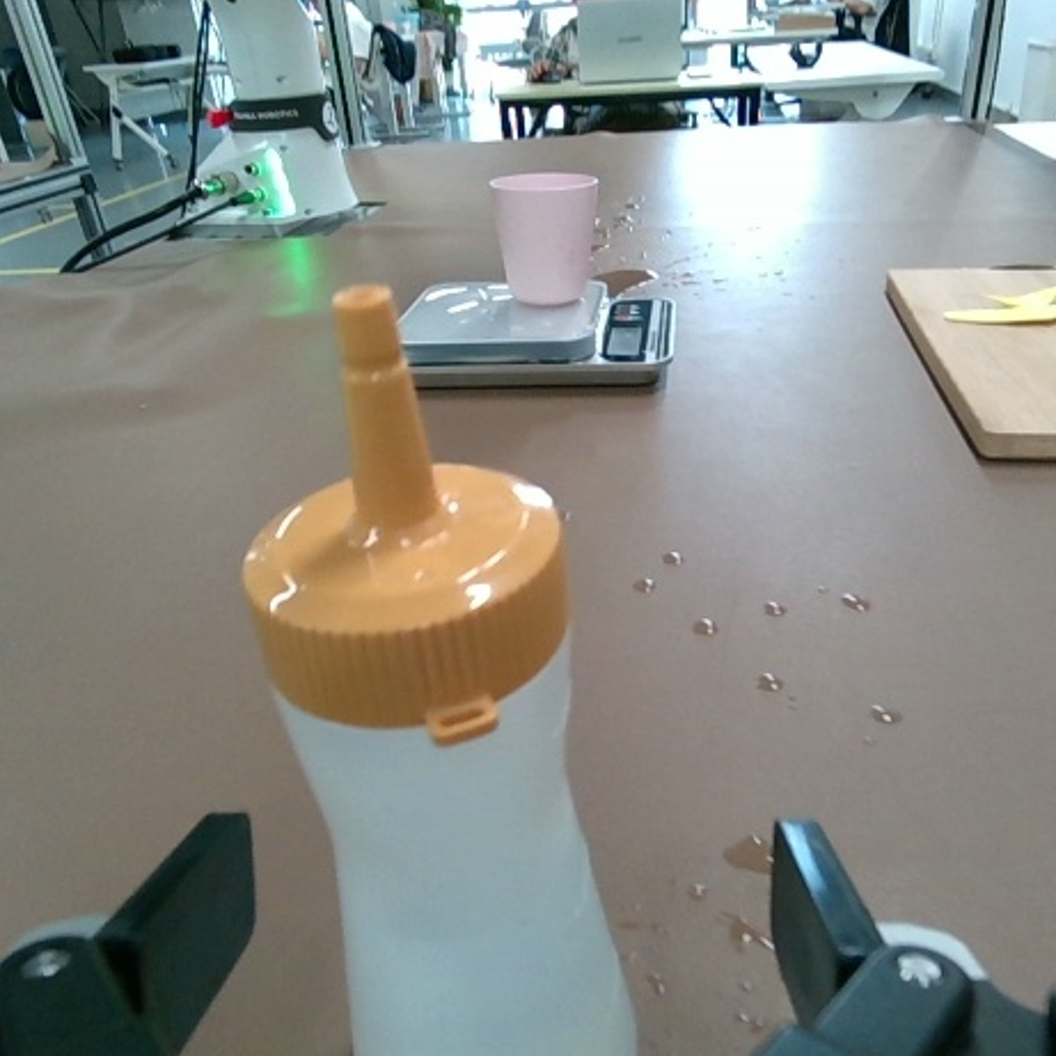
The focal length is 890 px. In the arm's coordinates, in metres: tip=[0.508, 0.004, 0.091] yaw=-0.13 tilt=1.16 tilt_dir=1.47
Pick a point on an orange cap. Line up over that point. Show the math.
Orange cap: pixel (406, 592)
Where the gripper would land: (519, 837)
Gap right in the image ≈ -0.010 m
Gap up in the image ≈ -0.007 m (measured parallel to the ground, though from here the point appears above the landing spot)
Image right, in the arm's axes = (cos(yaw), sin(yaw)) = (cos(-0.13), sin(-0.13)) = (0.992, -0.130)
Image up, in the arm's axes = (-sin(yaw), cos(yaw)) = (0.130, 0.992)
Move = gap right × image right + gap up × image up = -0.010 × (0.992, -0.130) + (-0.007) × (0.130, 0.992) = (-0.011, -0.006) m
Target = tip + move = (0.508, 0.004) + (-0.011, -0.006) = (0.497, -0.002) m
Distance to move = √((-0.011)² + (-0.006)²) = 0.013 m
Lined up before the move (within 0.02 m)? 0.013 < 0.02, so yes
